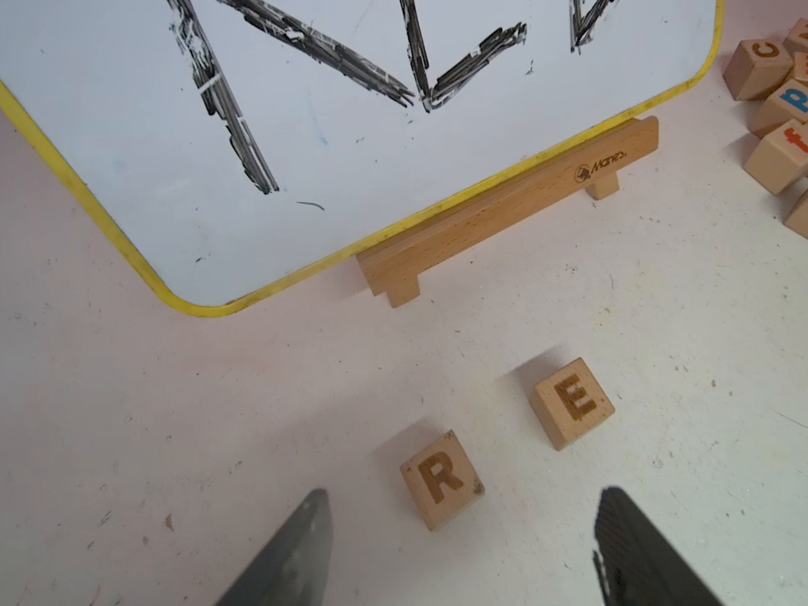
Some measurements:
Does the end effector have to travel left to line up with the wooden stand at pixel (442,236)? yep
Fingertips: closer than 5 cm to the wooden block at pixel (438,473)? nope
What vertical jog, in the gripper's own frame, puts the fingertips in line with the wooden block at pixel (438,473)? down 7.9 cm
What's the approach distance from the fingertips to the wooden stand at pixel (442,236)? 14.7 cm
